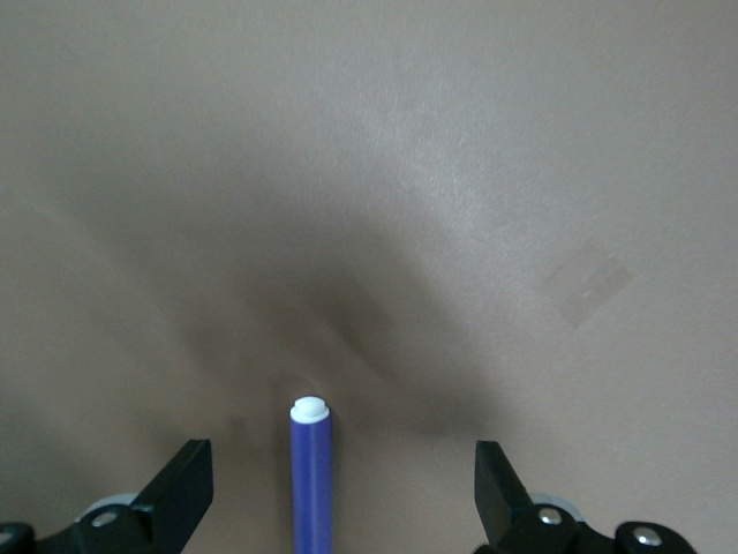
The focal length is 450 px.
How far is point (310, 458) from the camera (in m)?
0.174
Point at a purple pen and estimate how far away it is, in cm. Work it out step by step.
Pixel: (308, 414)
Edges: (292, 475), (330, 475)
Size in the image = 330 - 292 = 38 px
True size ~ 1.5 cm
Depth = focal length * true size / size in the image = 450 * 1.5 / 38 = 17.8 cm
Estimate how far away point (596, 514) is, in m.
0.184
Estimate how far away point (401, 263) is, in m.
0.169
